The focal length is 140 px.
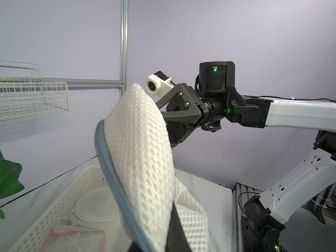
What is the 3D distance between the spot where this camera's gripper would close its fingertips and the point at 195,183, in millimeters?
658

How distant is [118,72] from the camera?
2.647ft

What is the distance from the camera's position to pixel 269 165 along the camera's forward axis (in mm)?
677

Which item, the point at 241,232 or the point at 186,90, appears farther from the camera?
the point at 241,232

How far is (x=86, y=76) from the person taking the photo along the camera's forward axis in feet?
2.042

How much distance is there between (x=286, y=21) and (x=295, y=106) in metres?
0.432

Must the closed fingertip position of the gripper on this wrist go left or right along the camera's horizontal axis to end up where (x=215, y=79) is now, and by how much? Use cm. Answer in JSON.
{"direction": "right", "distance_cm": 10.0}

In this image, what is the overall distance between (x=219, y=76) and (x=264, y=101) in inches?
3.94

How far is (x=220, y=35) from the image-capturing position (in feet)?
2.003

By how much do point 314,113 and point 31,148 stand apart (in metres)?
0.821

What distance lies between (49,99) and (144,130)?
617 millimetres

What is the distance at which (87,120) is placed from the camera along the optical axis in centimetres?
68.8

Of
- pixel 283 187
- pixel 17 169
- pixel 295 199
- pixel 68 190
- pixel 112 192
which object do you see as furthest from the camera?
pixel 68 190

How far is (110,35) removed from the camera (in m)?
0.694

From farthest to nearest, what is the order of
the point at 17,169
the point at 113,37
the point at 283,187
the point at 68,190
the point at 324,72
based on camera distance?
the point at 113,37 → the point at 324,72 → the point at 68,190 → the point at 283,187 → the point at 17,169

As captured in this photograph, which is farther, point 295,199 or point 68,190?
point 68,190

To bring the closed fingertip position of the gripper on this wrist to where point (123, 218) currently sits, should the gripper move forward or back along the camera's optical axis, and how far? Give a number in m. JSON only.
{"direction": "back", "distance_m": 0.034}

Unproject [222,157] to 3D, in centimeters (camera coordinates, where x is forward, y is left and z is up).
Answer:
(74.8, -27.7, -15.1)

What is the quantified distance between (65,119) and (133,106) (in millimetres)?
651

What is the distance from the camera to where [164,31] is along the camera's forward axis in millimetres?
690

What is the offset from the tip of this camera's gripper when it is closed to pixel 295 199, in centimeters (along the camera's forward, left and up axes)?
(26.4, -31.2, -11.6)

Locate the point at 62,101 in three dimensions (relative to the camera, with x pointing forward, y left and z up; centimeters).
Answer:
(55.1, 42.7, 9.3)

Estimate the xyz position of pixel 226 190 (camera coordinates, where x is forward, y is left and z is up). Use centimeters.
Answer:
(68.8, -27.3, -28.6)

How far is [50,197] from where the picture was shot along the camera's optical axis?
507 millimetres

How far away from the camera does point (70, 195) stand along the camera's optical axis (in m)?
0.468

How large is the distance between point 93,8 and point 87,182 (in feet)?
2.251

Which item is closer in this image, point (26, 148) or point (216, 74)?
point (216, 74)
